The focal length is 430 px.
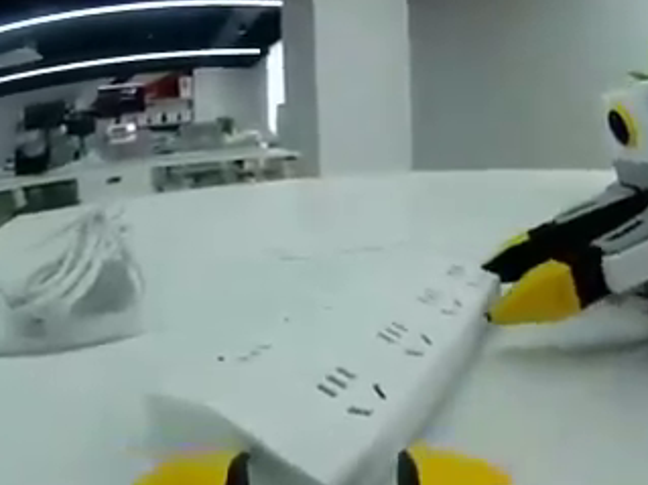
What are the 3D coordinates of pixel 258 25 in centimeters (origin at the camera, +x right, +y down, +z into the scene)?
(-81.3, -278.5, 495.8)

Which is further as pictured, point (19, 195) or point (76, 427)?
point (19, 195)

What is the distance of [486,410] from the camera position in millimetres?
172

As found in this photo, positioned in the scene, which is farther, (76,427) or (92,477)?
(76,427)

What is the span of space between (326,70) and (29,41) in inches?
156.43

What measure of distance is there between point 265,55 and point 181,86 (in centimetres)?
120.6

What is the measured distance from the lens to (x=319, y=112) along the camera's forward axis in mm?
2769

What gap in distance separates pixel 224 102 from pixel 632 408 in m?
5.466

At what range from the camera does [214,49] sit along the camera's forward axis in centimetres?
489.8

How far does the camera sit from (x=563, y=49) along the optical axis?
2236 mm

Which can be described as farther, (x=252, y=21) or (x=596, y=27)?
(x=252, y=21)

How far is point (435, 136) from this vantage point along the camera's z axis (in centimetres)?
356.1

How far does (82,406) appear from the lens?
17.4cm

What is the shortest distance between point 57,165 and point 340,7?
2143 millimetres

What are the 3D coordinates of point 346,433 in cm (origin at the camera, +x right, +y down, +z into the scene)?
(0.7, 5.5, 11.6)

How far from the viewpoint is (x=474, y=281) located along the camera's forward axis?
240 millimetres

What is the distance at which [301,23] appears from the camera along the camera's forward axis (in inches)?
107.80

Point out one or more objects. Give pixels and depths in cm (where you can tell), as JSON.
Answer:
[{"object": "power strip", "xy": [324, 390], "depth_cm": 13.3}, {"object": "coiled white cable", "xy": [66, 276]}]
